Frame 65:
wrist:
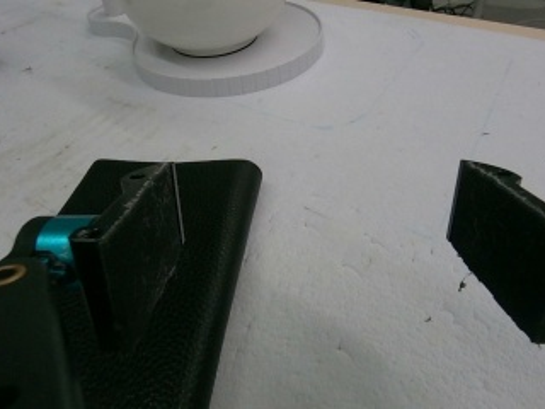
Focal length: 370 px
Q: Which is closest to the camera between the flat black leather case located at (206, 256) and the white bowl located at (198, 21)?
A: the flat black leather case
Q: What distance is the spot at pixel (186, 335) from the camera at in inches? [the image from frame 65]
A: 5.2 inches
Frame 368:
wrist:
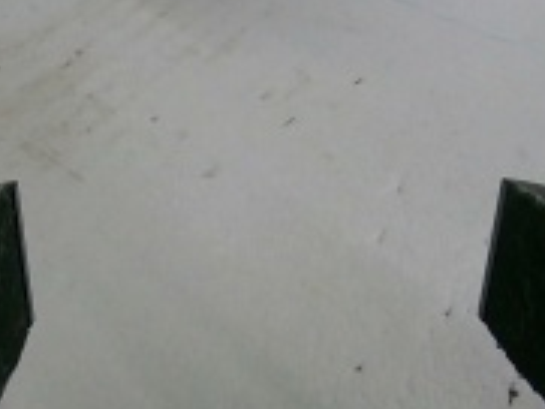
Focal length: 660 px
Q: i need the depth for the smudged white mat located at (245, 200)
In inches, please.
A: 7.6 inches
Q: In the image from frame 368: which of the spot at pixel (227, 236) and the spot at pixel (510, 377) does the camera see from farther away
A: the spot at pixel (227, 236)
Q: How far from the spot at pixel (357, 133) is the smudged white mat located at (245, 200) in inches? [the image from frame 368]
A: 1.7 inches
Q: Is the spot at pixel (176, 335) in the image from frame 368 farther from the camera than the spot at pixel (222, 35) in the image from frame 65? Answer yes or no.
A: no
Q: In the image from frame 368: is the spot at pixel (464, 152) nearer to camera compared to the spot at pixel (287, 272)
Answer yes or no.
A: no
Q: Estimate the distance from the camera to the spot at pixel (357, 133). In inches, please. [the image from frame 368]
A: 8.3 inches
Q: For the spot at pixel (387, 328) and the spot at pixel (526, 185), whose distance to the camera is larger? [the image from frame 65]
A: the spot at pixel (526, 185)
